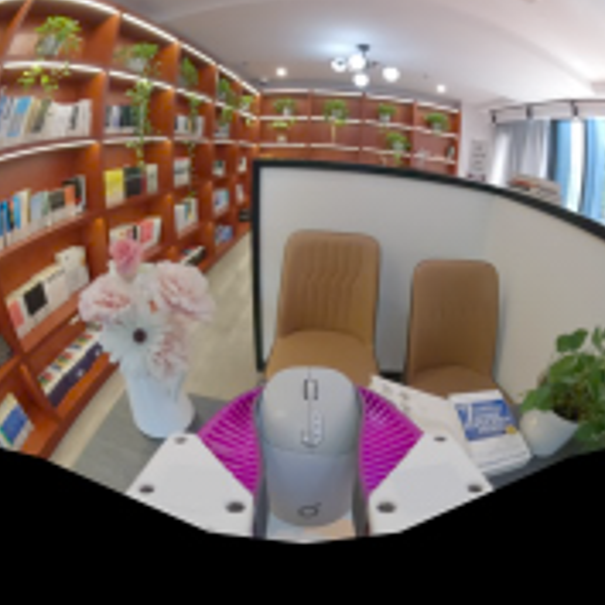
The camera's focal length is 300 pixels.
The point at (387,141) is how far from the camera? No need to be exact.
13 feet
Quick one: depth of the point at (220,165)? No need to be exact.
11 feet
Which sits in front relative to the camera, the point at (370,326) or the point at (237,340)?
the point at (370,326)
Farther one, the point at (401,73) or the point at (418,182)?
the point at (401,73)
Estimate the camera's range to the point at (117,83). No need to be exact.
4 feet
